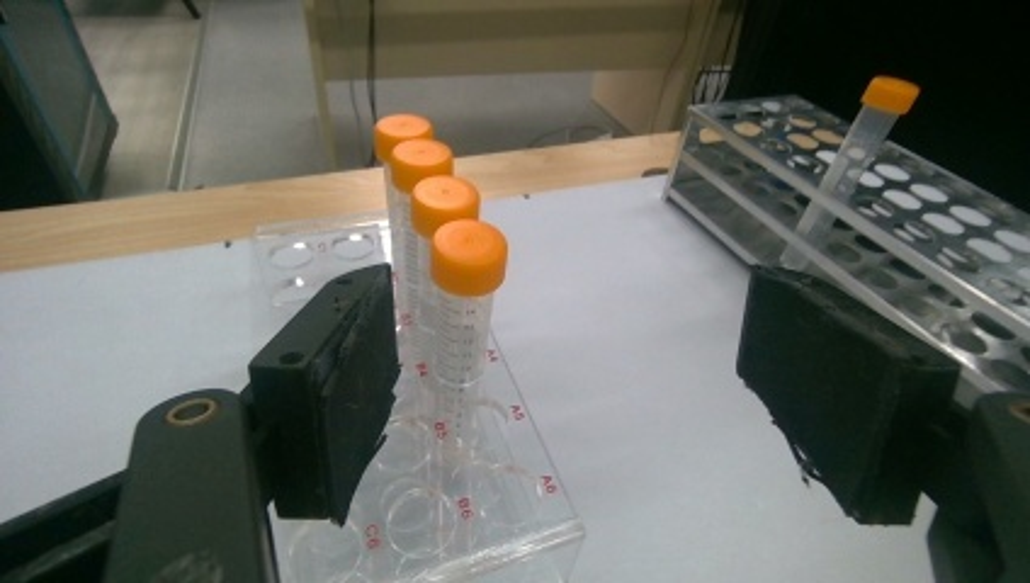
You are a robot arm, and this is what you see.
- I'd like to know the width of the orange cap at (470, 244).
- 0.8 inches.
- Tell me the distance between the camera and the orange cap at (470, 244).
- 5.5 inches.
